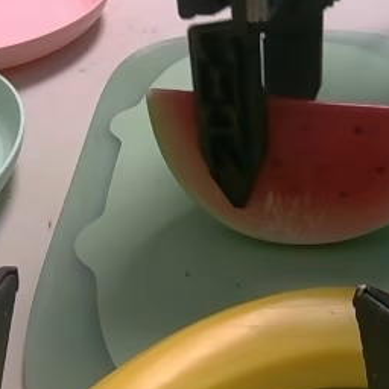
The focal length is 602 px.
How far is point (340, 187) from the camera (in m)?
0.245
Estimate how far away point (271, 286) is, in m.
0.259
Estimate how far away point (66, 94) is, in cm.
38.7
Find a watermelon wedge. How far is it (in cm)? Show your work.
Position in the image: (320, 166)
Opposite edges: (307, 243), (316, 102)
Apparent size = √((316 − 307)² + (243 − 102)²) = 141 px
Actual size ≈ 6.1 cm
Distance from the camera = focal length × actual size ÷ apparent size = 602 × 6.1 ÷ 141 = 26.0 cm
